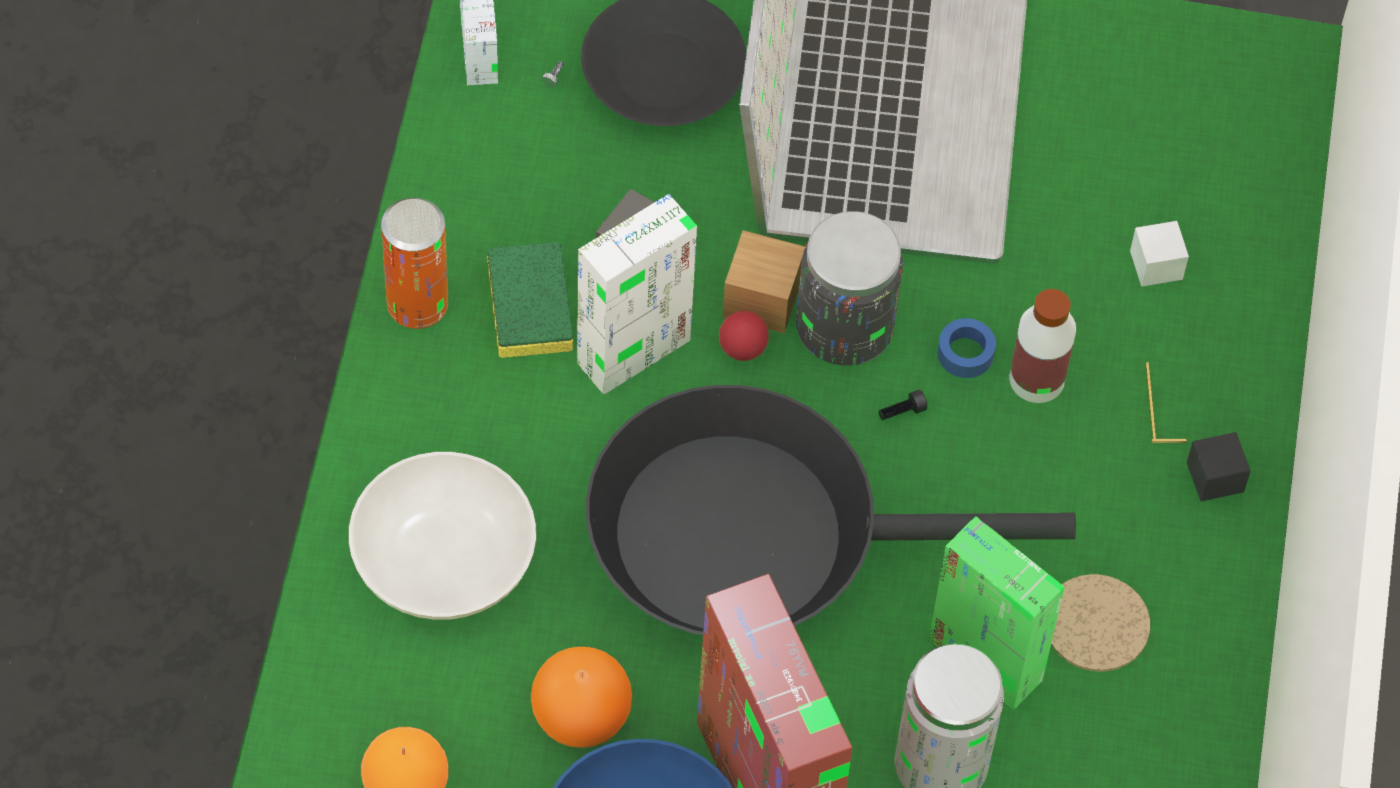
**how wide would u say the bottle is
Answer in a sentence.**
I'd put it at 0.05 m.

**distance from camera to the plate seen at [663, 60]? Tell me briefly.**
3.57 m.

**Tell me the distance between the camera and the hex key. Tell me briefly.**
Roughly 3.40 m.

